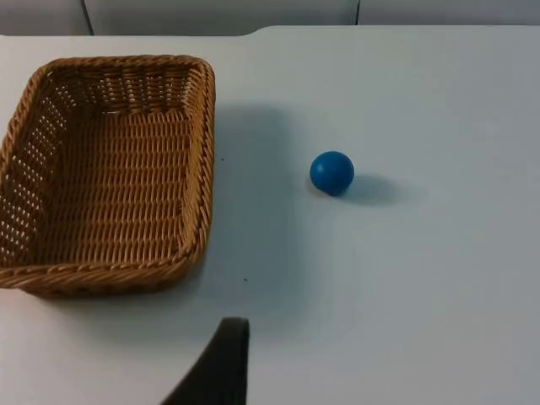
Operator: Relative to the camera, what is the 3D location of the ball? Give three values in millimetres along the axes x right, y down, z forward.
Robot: (60, -42, 495)
